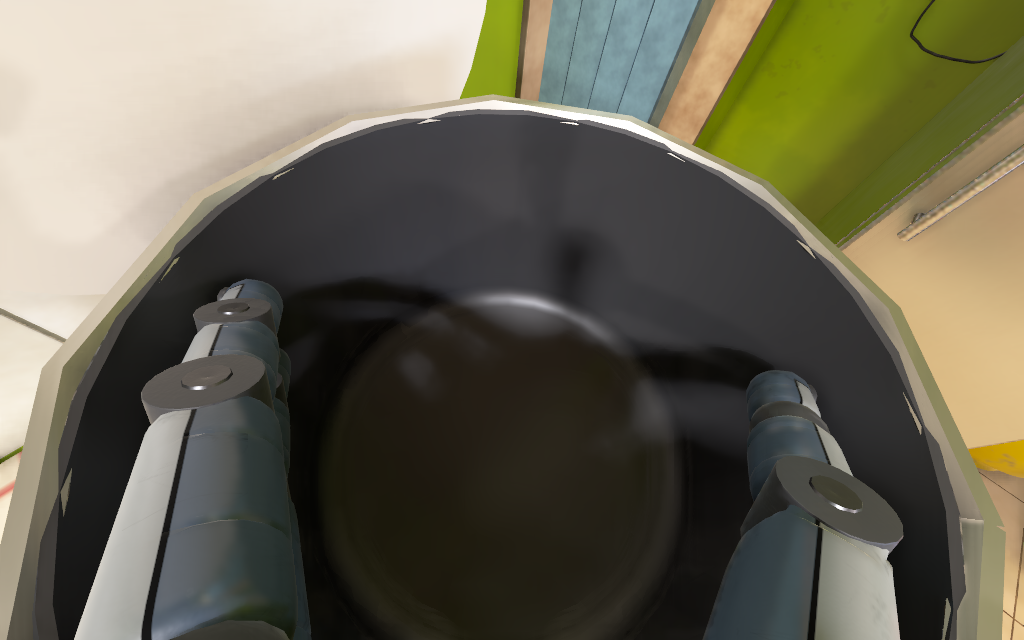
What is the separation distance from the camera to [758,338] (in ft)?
0.47

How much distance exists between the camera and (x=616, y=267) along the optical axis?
0.640 feet

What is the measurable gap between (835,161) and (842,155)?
25 millimetres

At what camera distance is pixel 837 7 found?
104.3 centimetres

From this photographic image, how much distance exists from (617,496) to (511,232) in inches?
5.94

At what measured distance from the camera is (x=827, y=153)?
125.2 centimetres

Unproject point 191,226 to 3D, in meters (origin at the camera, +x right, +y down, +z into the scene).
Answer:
(-0.091, -0.027, 0.102)

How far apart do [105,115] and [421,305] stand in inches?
5.73

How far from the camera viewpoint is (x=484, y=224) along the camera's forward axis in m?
0.19

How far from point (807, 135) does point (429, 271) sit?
5.344 ft

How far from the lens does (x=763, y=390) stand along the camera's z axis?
0.11m

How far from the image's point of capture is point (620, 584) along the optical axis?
0.556 feet

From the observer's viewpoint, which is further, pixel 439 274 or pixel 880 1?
pixel 880 1

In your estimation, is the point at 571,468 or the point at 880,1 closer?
the point at 571,468

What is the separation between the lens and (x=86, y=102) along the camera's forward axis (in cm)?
10.5

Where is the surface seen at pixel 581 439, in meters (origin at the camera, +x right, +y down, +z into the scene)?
(0.039, 0.067, 0.201)

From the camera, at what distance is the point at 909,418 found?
0.302 feet

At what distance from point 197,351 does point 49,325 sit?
1.081ft

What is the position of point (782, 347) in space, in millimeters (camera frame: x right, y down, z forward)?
(99, 10, 133)

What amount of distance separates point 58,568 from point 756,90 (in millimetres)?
1770

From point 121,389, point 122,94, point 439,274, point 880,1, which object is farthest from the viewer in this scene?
point 880,1

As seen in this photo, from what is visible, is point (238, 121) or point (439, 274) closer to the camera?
point (238, 121)

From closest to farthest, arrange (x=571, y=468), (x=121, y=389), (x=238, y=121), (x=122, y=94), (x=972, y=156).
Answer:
(x=121, y=389) < (x=122, y=94) < (x=238, y=121) < (x=571, y=468) < (x=972, y=156)
